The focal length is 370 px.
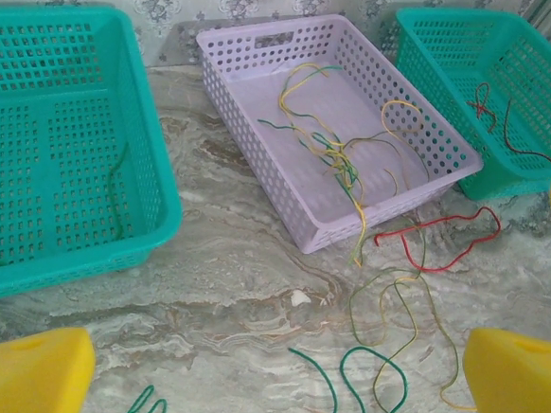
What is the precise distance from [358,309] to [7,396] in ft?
1.25

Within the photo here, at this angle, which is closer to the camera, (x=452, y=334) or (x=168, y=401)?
(x=168, y=401)

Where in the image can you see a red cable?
(438, 242)

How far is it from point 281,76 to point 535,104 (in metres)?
0.43

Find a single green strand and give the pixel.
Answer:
[110, 180]

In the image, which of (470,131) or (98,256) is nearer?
(98,256)

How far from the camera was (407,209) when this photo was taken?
1.597 feet

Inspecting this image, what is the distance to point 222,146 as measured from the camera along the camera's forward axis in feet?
1.67

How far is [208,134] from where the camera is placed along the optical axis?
517 mm

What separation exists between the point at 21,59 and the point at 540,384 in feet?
1.90

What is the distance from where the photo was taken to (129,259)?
1.179 feet

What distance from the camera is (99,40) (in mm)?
478

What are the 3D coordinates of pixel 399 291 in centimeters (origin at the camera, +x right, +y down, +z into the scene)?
(14.4, 9.9, 43.3)

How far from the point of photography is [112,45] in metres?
0.48

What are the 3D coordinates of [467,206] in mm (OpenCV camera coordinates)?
(271, 1, 525)

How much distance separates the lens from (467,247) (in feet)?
1.59

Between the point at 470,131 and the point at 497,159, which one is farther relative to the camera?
the point at 470,131

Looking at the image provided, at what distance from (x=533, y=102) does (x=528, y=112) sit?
1.6cm

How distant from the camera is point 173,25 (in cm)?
53.3
